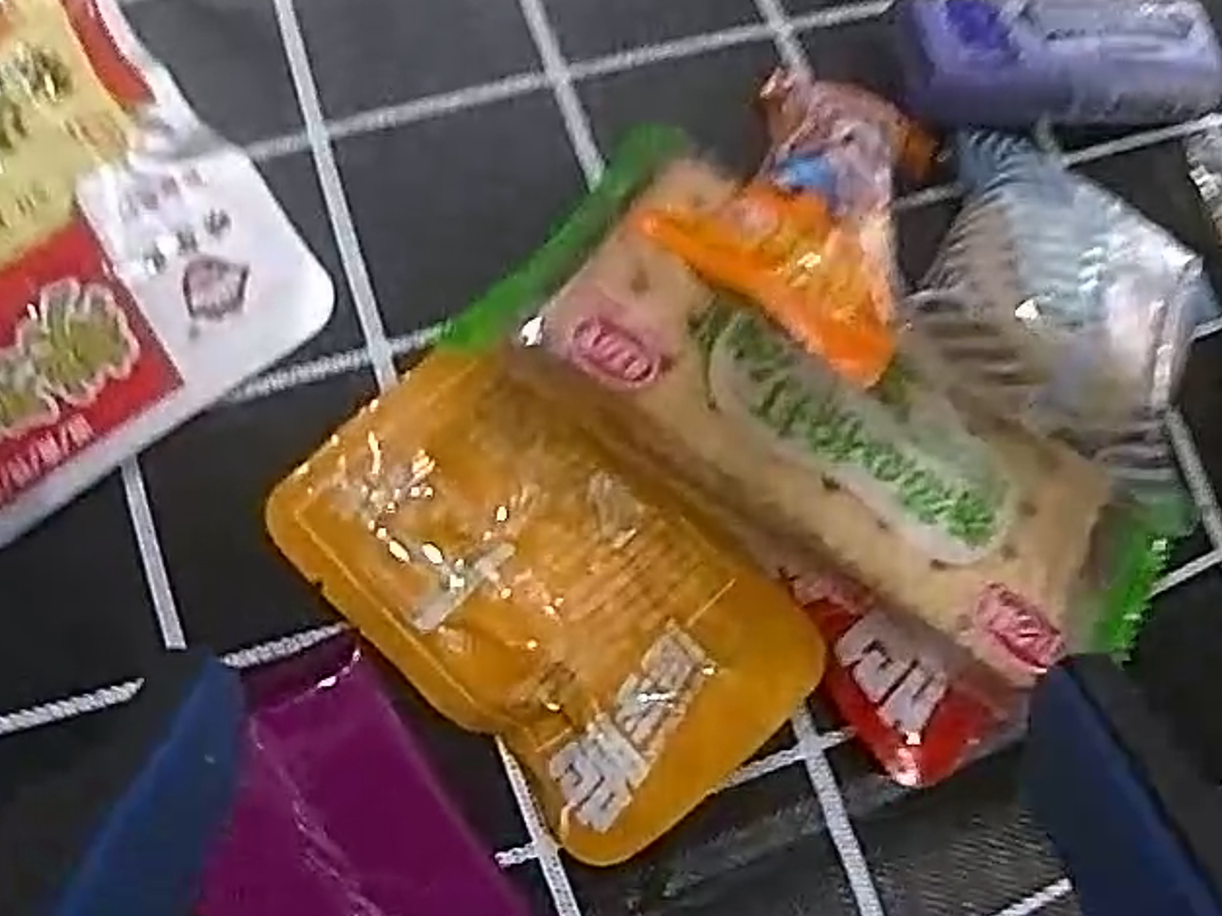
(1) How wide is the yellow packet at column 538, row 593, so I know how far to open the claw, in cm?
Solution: 5 centimeters
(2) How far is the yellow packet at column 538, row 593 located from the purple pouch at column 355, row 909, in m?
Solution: 0.06 meters
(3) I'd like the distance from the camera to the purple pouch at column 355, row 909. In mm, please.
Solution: 177 millimeters
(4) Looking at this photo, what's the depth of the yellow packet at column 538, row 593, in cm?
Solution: 20 centimeters
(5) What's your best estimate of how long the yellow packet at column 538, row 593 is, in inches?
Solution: 3 inches
